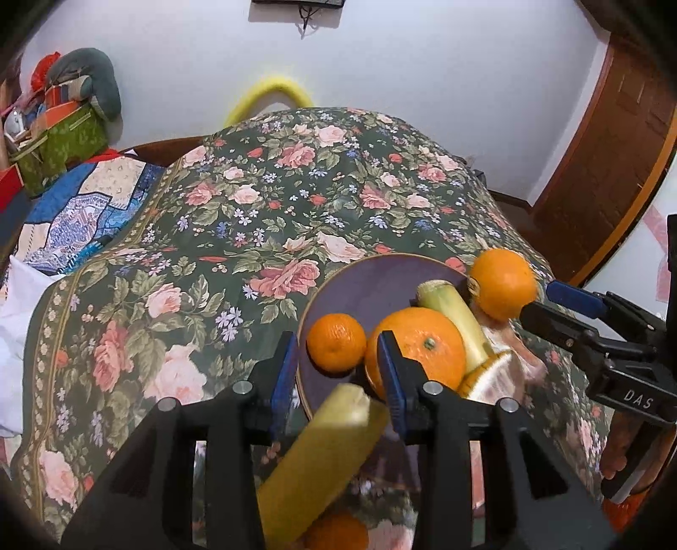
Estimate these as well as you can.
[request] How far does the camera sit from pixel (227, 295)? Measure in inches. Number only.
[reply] 7.6
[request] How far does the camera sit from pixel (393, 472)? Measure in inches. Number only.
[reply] 4.8
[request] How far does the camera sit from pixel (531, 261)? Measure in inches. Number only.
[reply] 13.0
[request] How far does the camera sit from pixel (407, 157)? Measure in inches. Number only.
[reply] 18.1
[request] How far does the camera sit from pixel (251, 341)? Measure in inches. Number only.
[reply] 6.7
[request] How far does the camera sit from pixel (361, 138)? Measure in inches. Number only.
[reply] 17.1
